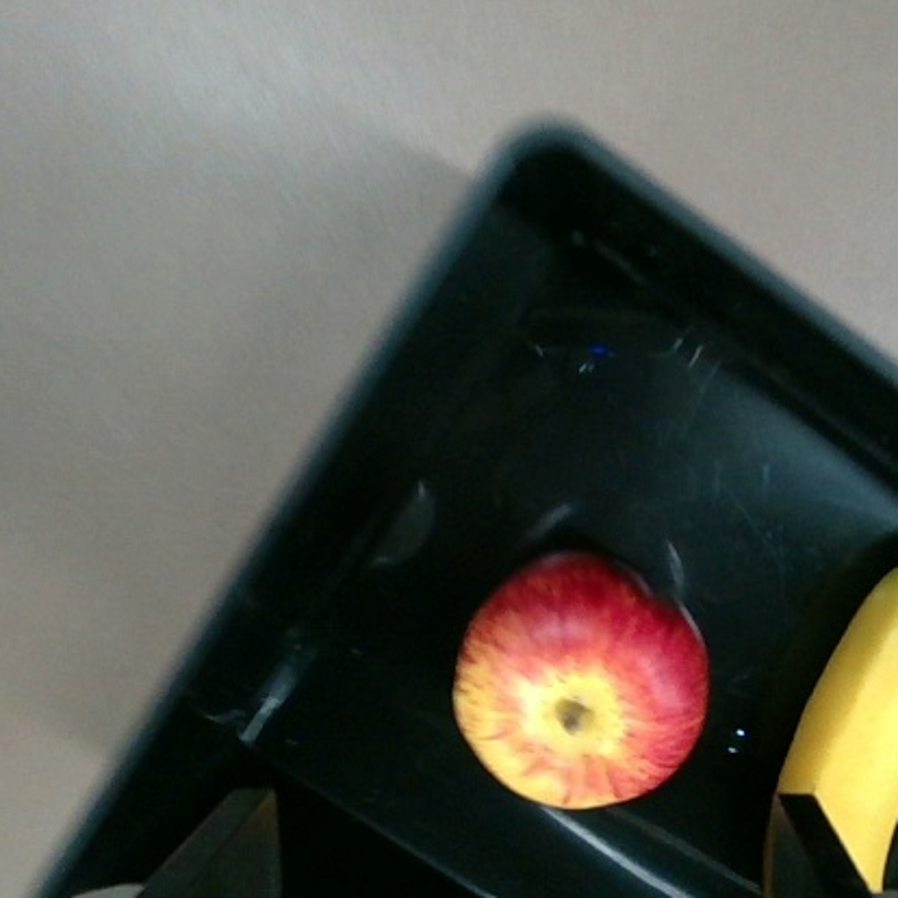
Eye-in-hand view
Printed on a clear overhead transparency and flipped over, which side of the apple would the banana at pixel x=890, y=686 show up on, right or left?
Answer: Left
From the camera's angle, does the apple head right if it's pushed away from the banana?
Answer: No
